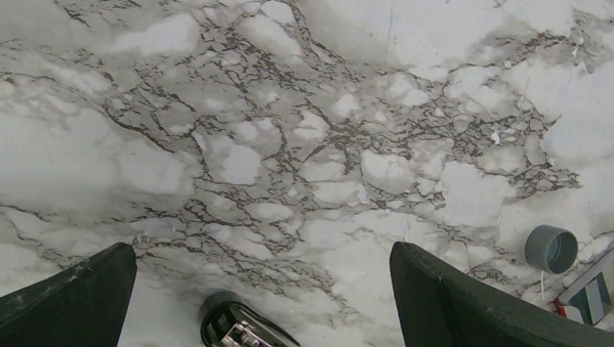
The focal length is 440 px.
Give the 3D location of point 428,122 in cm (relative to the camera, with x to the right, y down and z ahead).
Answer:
(7.4, -3.1, 27.6)

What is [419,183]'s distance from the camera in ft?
0.914

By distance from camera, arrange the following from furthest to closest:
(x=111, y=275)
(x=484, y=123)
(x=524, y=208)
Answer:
(x=524, y=208)
(x=484, y=123)
(x=111, y=275)

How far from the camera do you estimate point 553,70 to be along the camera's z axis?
0.309 metres

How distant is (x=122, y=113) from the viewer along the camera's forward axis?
0.684 ft

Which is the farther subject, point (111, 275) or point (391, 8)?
point (391, 8)

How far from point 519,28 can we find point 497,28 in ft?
0.059

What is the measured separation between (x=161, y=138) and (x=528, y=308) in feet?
0.583

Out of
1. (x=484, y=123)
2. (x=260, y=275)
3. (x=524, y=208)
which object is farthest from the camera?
(x=524, y=208)

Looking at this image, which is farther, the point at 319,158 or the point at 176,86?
the point at 319,158

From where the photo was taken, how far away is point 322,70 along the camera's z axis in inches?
9.65

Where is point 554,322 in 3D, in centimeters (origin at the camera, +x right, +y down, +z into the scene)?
(4.5, 2.8, 8.2)

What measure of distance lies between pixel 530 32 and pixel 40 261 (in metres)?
0.317

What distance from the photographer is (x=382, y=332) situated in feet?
0.923

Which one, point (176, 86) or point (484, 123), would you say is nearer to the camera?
point (176, 86)

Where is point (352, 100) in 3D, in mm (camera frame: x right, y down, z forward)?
(25, -41, 254)

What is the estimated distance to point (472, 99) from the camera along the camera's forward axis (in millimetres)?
286

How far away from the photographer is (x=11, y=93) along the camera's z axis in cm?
19.0

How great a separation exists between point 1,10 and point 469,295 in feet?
0.694

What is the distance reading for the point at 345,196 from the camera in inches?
10.22

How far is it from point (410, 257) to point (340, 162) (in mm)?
131

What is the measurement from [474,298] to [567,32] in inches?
11.20

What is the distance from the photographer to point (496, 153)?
299mm
